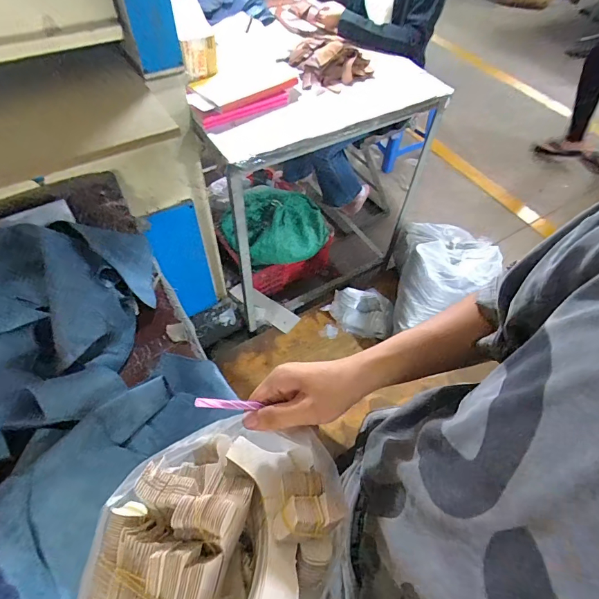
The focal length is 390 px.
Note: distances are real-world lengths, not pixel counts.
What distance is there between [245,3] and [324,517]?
1541mm

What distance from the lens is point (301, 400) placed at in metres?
0.374

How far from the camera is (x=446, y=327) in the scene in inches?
16.42

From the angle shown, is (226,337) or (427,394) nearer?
(427,394)

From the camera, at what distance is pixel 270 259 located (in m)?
1.639

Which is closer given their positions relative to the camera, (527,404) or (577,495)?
(577,495)

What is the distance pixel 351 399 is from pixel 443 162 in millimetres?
2215

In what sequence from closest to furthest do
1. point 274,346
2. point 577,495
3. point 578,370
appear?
point 577,495
point 578,370
point 274,346

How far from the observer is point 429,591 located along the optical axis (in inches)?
10.67

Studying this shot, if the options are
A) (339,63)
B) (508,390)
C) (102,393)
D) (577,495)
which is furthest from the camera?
(339,63)

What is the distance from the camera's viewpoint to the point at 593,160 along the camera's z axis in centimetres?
228.6

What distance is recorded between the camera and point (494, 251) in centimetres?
115.7

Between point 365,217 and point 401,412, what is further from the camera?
point 365,217

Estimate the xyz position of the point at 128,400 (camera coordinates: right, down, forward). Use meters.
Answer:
(-0.314, 0.185, 0.709)

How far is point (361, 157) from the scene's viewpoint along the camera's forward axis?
184.7 cm

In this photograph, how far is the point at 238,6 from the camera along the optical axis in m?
1.321

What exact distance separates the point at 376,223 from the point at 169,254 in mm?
1154

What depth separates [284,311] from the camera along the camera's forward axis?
1.599m

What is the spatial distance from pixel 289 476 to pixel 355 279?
1422 mm

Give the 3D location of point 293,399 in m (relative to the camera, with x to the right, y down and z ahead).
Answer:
(-0.006, 0.098, 0.379)

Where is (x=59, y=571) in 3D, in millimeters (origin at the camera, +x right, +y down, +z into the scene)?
(-353, 400, 568)

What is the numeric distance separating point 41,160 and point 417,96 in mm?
1186

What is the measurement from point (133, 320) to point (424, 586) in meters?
0.742
